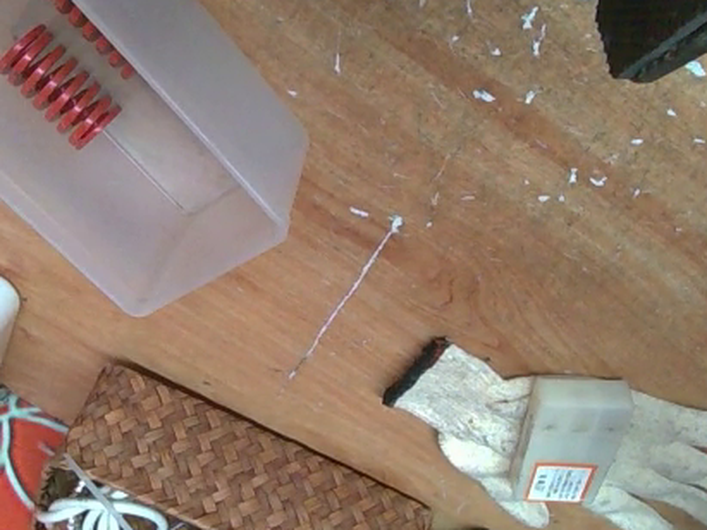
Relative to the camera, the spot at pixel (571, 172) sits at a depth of 297 mm.
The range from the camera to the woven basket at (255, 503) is 425 mm.
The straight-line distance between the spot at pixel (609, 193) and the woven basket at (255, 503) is 283 mm.
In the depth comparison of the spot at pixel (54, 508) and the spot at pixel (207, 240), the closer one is the spot at pixel (207, 240).
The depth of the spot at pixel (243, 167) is 250 mm.
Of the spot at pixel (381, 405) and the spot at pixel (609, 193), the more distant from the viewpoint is the spot at pixel (381, 405).
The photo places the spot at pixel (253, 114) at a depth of 274 mm.
